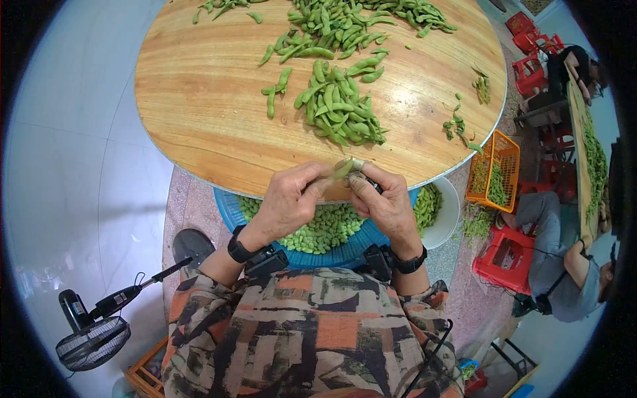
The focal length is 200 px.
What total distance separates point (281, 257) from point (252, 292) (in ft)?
0.239

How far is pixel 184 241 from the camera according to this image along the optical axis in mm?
1172

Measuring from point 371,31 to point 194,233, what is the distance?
1.402m

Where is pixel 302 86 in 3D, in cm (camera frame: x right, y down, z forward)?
(-2.3, -18.5, 32.7)

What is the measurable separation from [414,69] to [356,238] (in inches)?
14.99

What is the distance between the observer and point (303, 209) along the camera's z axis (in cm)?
25.1

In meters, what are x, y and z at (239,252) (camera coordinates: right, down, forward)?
(-0.111, 0.089, 0.272)

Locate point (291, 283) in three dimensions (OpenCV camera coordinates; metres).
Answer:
(-0.038, 0.146, 0.295)

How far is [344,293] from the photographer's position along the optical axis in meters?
0.279

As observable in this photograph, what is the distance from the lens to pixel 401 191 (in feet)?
0.798

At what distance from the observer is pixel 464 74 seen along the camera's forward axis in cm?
30.7

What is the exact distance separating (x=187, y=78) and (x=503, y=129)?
1883 millimetres

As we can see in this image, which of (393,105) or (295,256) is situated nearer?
(393,105)

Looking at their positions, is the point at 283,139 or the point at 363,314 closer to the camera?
the point at 363,314

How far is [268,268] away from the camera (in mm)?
300

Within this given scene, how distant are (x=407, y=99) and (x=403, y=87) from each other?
0.025 meters

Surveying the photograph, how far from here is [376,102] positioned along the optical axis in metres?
0.322

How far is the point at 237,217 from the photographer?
399 millimetres

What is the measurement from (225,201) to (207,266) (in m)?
0.142

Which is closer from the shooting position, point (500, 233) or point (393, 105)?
point (393, 105)

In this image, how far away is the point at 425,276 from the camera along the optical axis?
1.032ft

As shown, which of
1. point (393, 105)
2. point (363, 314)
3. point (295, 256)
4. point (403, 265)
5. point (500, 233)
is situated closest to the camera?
point (363, 314)

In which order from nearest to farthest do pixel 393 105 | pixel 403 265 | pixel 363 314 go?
pixel 363 314 → pixel 403 265 → pixel 393 105
